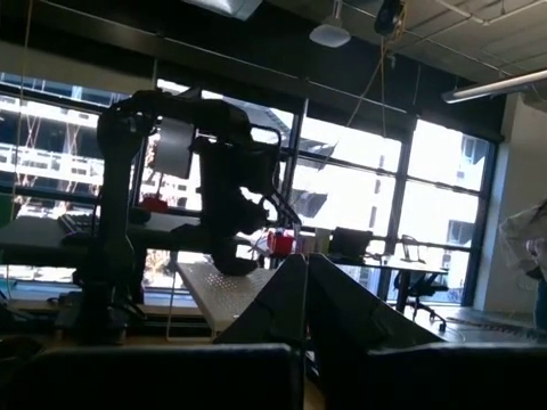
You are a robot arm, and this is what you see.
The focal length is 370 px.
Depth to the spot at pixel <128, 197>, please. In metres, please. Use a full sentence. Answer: From the viewpoint of this photo, the spot at pixel <128, 197> is 0.70m away.
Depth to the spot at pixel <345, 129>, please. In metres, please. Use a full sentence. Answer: From the viewpoint of this photo, the spot at pixel <345, 129> is 3.92m away.
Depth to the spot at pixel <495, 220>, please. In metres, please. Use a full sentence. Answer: From the viewpoint of this photo, the spot at pixel <495, 220> is 4.54m away.
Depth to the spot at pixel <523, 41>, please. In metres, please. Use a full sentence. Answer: From the viewpoint of this photo, the spot at pixel <523, 41> is 3.28m away.
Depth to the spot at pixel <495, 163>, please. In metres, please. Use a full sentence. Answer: From the viewpoint of this photo, the spot at pixel <495, 163> is 4.56m away.
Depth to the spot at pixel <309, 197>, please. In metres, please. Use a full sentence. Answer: From the viewpoint of this photo, the spot at pixel <309, 197> is 3.89m away.
